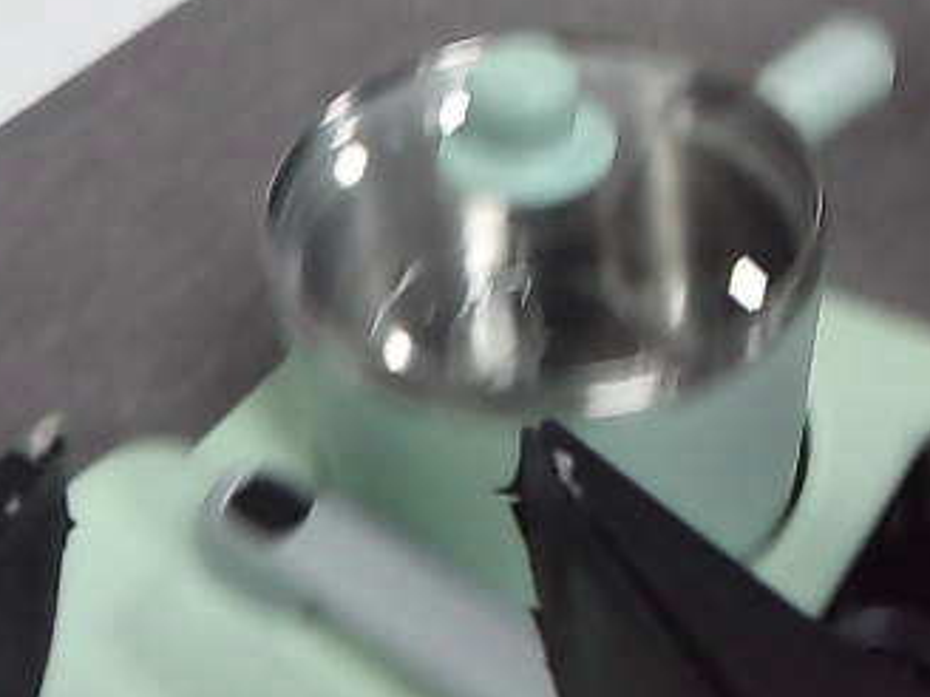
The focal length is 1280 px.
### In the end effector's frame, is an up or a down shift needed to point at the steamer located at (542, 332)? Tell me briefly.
Shift down.

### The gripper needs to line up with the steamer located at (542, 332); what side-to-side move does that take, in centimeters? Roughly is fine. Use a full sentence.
The horizontal offset in the image from the tool tip to the steamer located at (542, 332) is 8 cm to the right.

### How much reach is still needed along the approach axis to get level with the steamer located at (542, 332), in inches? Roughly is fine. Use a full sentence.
Only counting the approach direction, the steamer located at (542, 332) is forward of the fingertip plane by 11 in.

